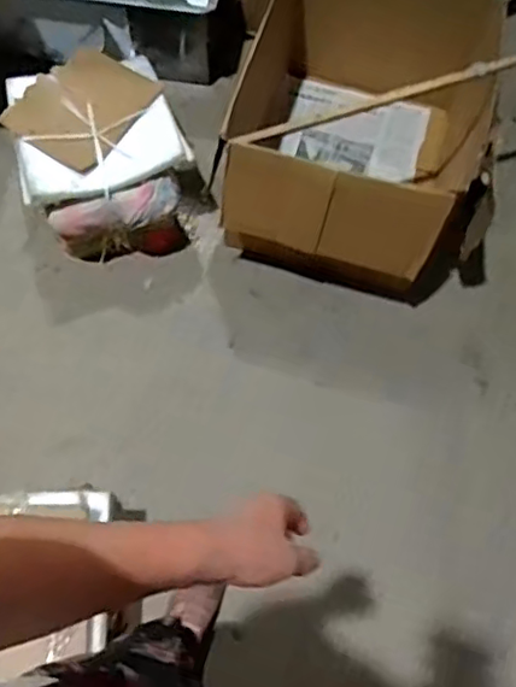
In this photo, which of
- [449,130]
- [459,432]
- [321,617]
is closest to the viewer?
[321,617]

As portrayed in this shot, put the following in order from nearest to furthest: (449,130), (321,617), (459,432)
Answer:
(321,617), (459,432), (449,130)

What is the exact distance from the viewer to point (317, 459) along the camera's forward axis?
1387mm

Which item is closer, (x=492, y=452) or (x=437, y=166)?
(x=492, y=452)

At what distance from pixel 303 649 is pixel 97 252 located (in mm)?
914

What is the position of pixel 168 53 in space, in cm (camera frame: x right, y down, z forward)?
(-22.1, -71.3, 169.7)

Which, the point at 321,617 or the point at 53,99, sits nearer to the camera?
the point at 321,617

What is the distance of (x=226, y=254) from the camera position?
158.0 cm

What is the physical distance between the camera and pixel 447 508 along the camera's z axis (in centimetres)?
134.6

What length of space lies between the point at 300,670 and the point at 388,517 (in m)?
0.321

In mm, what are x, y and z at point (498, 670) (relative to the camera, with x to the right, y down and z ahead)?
(429, 585, 1239)

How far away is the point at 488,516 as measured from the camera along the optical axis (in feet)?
4.395

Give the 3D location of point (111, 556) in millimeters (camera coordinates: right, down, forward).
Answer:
(-87, 126, 404)

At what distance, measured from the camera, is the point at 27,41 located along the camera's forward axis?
1.688 m

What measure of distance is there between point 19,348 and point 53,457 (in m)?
0.273

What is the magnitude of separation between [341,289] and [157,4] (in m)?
0.793

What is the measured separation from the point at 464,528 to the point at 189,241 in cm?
84.8

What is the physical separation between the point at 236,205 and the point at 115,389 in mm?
455

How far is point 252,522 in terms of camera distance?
1.571ft

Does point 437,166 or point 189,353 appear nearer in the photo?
point 189,353

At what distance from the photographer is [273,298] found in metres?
1.493

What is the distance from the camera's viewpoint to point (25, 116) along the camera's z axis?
1449 mm

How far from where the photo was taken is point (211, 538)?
45.6 cm
